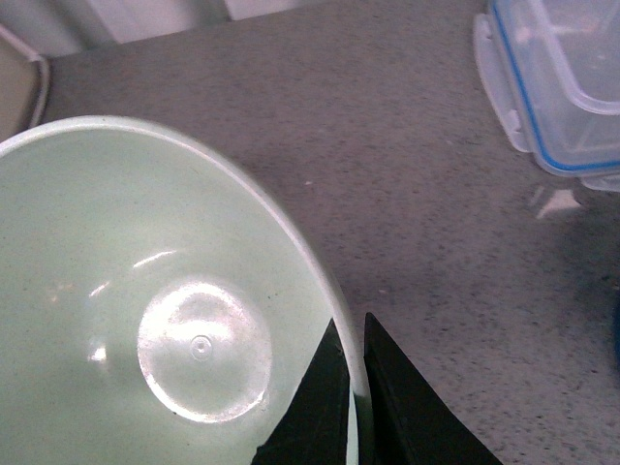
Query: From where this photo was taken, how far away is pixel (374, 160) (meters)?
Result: About 0.307 meters.
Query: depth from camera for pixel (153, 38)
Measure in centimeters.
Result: That's 42.8 centimeters.
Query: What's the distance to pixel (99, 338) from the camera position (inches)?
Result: Pixel (99, 338) sits about 5.6 inches away.
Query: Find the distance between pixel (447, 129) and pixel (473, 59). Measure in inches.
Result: About 2.9 inches, straight-line.
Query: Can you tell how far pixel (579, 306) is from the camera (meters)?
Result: Pixel (579, 306) sits about 0.235 meters away.
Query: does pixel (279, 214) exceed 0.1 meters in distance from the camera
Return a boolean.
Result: False
